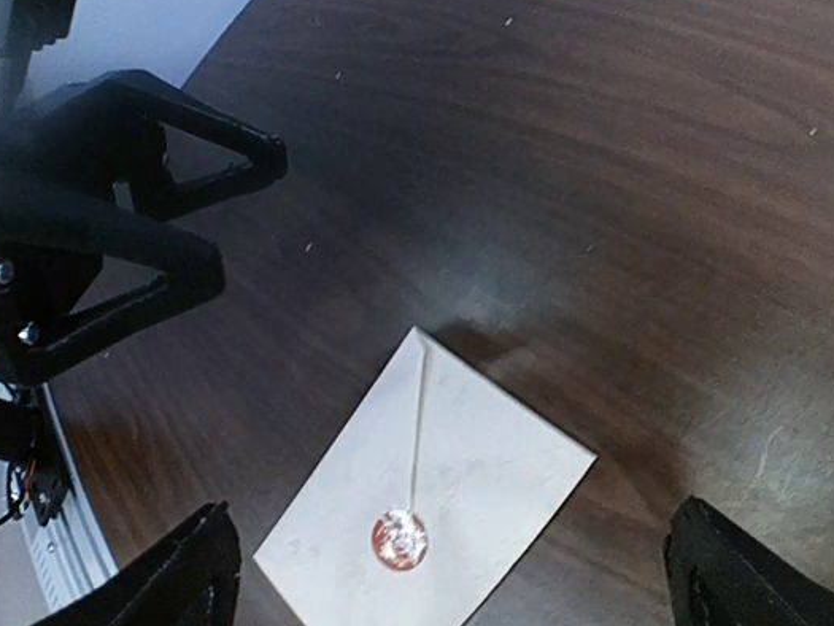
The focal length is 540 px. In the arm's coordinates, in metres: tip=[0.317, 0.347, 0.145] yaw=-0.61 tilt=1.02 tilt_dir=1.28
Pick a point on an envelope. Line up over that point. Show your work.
Envelope: pixel (439, 447)
Where the gripper would land: (600, 533)
Error right in the picture ≈ -0.071 m
Error up in the picture ≈ 0.046 m
Picture right, in the arm's axes = (cos(yaw), sin(yaw)) = (cos(-0.61), sin(-0.61)) = (0.820, -0.573)
Picture up, in the arm's axes = (-sin(yaw), cos(yaw)) = (0.573, 0.820)
Move = error right × picture right + error up × picture up = -0.071 × (0.820, -0.573) + 0.046 × (0.573, 0.820) = (-0.032, 0.078) m
Goal = tip + move = (0.317, 0.347) + (-0.032, 0.078) = (0.285, 0.425) m
Length of the move = √((-0.032)² + 0.078²) = 0.084 m
Lined up already (within 0.02 m)? 0.084 ≥ 0.02, so no
